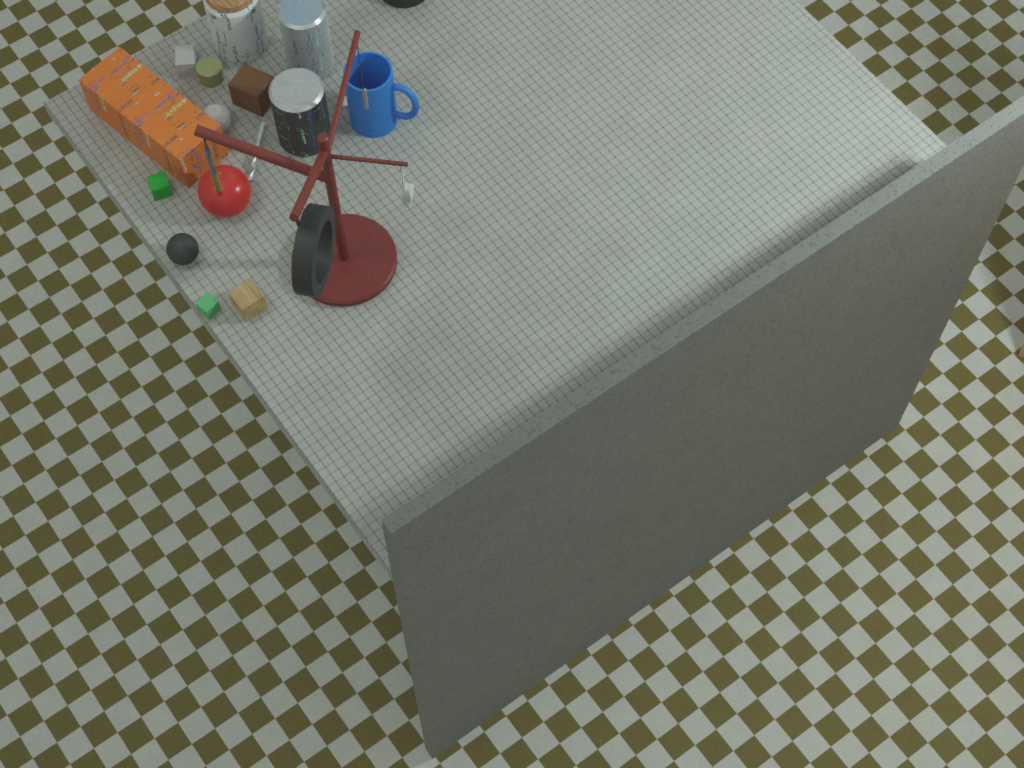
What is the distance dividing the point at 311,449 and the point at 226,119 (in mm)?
508

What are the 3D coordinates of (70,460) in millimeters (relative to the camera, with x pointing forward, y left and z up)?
(2832, 769, -133)

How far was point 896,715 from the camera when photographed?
2.62m

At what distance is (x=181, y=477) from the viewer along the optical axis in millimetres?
2816

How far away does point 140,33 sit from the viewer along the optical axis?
128.38 inches

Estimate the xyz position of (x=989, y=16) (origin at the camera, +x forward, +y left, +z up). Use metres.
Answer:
(3.275, -0.962, 0.741)

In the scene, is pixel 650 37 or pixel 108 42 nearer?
pixel 650 37

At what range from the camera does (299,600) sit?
271.3cm

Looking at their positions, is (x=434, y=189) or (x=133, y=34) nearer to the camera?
(x=434, y=189)

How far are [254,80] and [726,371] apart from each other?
0.77 m

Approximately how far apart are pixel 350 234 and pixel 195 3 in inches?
52.52

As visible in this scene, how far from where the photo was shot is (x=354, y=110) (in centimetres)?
221.3

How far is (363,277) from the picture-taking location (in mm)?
2138

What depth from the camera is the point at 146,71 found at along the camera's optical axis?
2.23 metres

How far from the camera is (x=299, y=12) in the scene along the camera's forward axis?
7.229 ft

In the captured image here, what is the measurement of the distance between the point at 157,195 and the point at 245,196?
0.13 metres

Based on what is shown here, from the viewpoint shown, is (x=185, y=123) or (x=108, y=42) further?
(x=108, y=42)
